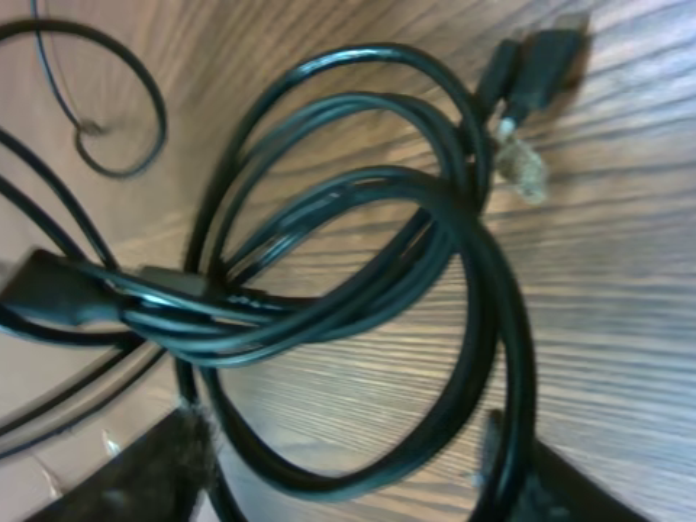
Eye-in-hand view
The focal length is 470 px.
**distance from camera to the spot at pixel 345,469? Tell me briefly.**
28.0 centimeters, roughly.

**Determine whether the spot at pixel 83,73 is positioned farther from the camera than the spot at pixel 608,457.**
yes

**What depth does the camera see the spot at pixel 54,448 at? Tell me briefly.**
Roughly 80.5 centimeters from the viewpoint.

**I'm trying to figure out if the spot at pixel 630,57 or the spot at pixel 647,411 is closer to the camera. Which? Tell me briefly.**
The spot at pixel 630,57.

